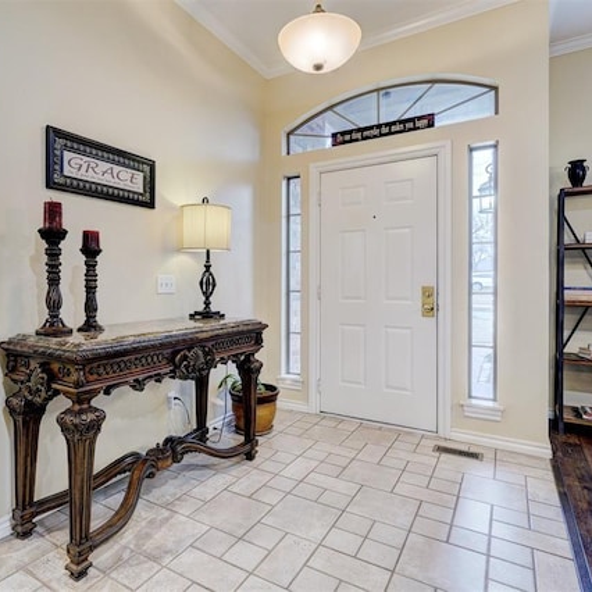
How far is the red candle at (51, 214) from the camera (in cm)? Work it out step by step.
Edge pixels: (52, 200), (52, 228)
Actual span ≈ 11.6 cm
Span in the image = 228 - 200 = 28 px
Focal length ≈ 410 px
Distance from the camera = focal length × actual span / span in the image = 410 × 11.6 / 28 = 169.9 cm
